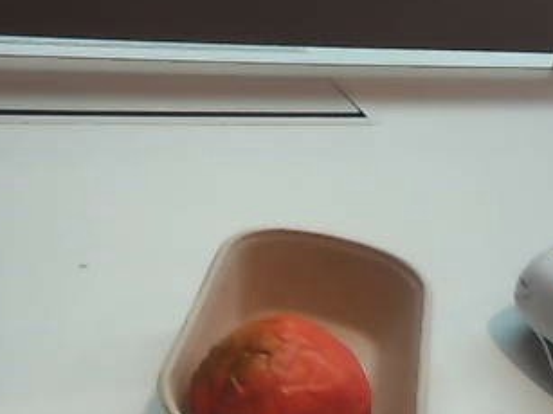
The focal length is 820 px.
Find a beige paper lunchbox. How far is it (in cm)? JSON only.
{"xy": [352, 287], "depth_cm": 45.9}
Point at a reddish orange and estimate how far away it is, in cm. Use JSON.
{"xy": [280, 391], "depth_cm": 31.5}
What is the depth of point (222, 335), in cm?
42.2
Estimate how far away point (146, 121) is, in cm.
67.8
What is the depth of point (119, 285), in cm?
47.7
